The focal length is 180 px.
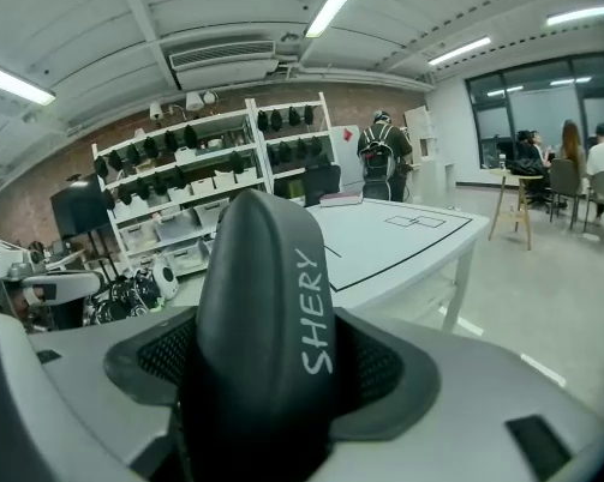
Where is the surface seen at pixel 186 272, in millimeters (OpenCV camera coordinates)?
(-1393, 426, 1947)

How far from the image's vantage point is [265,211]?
0.284 ft

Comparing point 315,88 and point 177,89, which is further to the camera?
point 315,88

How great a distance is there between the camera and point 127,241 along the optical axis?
1.518 metres

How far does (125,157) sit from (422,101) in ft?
20.400

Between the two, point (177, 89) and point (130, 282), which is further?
point (177, 89)

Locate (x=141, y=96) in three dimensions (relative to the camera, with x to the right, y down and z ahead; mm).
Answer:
(-2307, -2119, 1507)

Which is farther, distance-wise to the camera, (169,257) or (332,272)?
(169,257)

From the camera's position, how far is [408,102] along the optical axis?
334.8 cm

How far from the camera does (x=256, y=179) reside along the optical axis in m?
2.011

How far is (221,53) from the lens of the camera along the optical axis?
1.296 meters

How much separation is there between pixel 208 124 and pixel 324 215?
1.879 m

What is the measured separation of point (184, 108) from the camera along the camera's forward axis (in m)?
1.792

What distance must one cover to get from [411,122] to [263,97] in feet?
10.503

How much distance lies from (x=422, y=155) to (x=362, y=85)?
2049 mm

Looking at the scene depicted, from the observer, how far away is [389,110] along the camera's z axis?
3190 mm

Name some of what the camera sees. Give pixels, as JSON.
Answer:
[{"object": "case", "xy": [261, 336]}]

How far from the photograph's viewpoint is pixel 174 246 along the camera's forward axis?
1859mm
